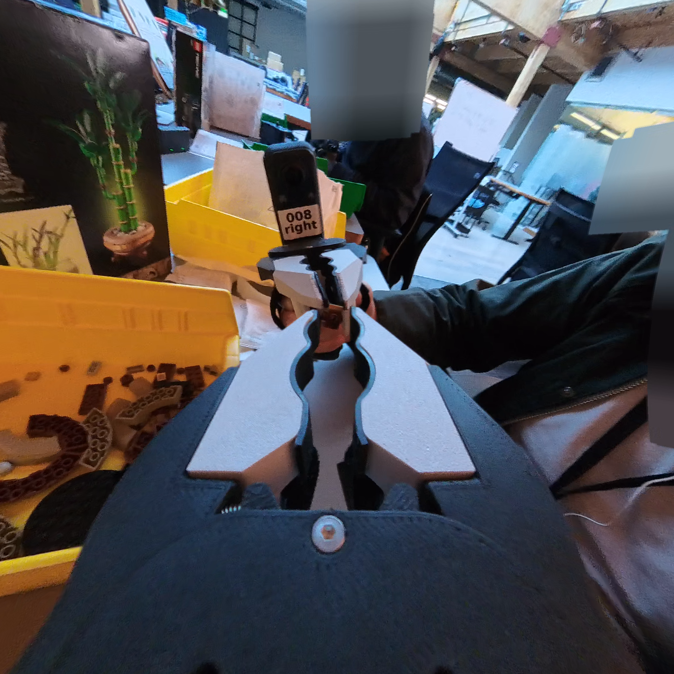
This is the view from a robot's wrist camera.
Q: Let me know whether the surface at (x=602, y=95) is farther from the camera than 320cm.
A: Yes
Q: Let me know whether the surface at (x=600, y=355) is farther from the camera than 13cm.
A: Yes
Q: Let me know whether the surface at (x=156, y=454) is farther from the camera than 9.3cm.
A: No
